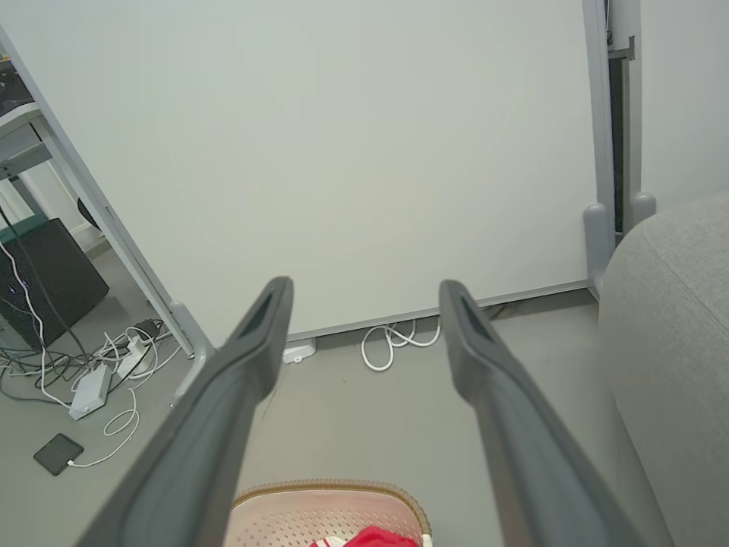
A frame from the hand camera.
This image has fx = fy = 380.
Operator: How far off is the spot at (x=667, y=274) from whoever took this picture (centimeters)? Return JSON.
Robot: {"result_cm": 34.3}
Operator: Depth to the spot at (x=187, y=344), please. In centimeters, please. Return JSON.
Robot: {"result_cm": 116.4}
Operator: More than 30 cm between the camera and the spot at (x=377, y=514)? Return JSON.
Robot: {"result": true}
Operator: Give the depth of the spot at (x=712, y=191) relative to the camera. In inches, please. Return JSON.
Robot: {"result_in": 24.7}
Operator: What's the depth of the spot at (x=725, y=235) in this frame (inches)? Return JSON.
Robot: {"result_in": 12.8}
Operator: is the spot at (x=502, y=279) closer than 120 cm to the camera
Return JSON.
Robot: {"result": true}
